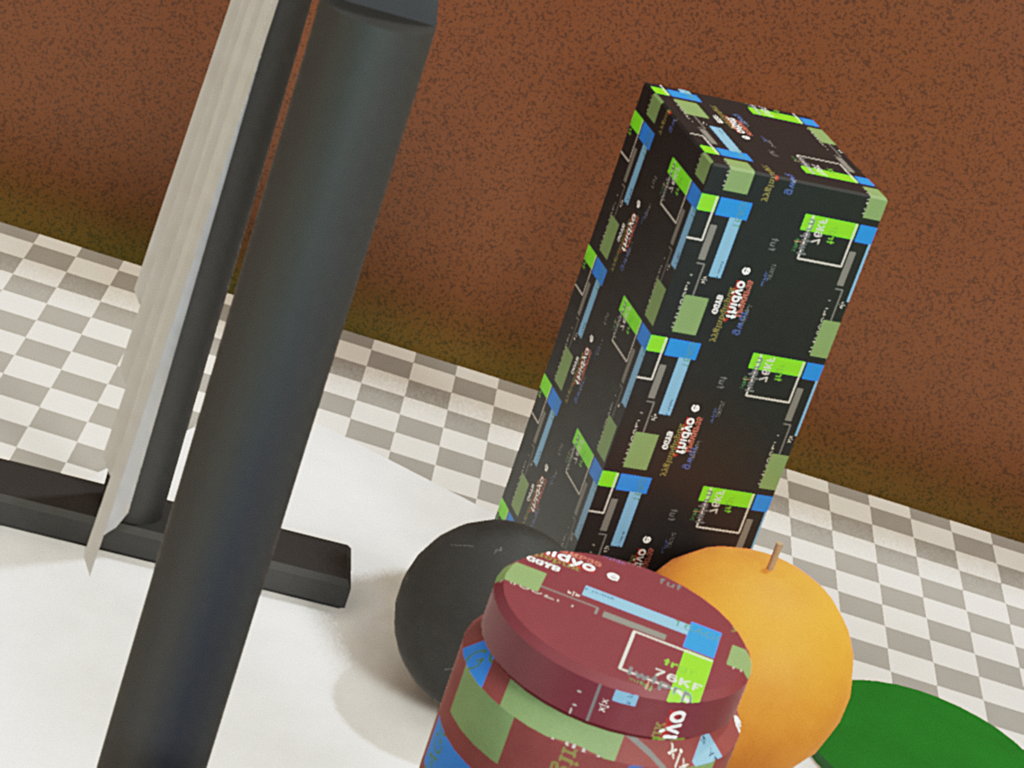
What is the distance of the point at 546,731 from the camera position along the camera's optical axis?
69.8 cm

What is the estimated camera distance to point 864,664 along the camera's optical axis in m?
1.059

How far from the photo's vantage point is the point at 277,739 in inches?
34.59

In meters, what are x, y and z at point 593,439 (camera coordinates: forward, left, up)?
(0.957, -0.028, -0.019)

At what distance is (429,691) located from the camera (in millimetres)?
911

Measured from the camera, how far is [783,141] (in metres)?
0.948

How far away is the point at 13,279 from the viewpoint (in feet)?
3.738

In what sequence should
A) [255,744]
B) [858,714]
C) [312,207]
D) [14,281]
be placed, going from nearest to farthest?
[312,207] → [255,744] → [858,714] → [14,281]

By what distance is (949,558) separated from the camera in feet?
3.855

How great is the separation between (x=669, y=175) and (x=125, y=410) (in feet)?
0.949

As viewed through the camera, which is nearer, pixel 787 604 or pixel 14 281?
pixel 787 604

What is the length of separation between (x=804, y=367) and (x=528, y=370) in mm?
316

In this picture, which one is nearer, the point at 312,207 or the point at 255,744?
the point at 312,207

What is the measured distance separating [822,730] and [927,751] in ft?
0.308

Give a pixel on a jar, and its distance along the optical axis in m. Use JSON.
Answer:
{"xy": [591, 673], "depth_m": 0.693}

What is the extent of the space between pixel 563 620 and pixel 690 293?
0.763 feet

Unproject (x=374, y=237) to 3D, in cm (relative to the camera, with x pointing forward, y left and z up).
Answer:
(123.0, 6.1, 6.5)

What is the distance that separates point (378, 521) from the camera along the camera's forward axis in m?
1.038
